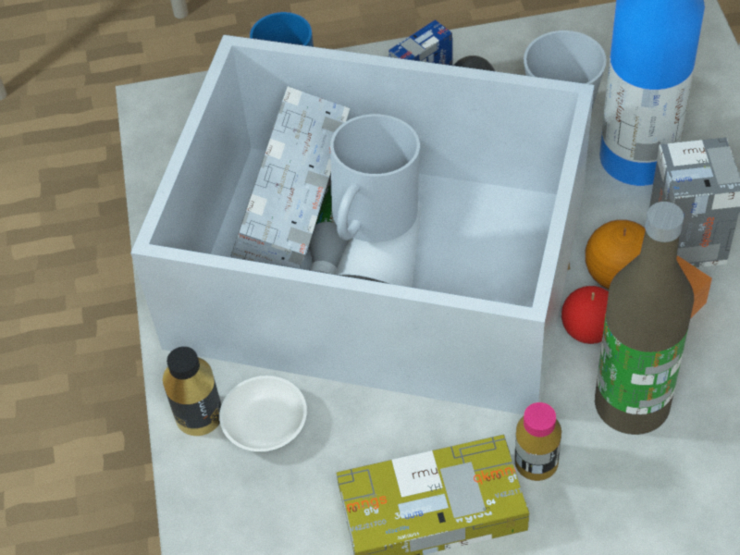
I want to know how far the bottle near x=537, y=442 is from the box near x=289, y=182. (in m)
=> 0.37
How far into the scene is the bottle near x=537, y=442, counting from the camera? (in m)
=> 1.33
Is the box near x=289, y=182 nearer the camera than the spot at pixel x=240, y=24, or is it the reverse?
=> box near x=289, y=182
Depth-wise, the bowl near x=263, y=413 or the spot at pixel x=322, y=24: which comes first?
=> bowl near x=263, y=413
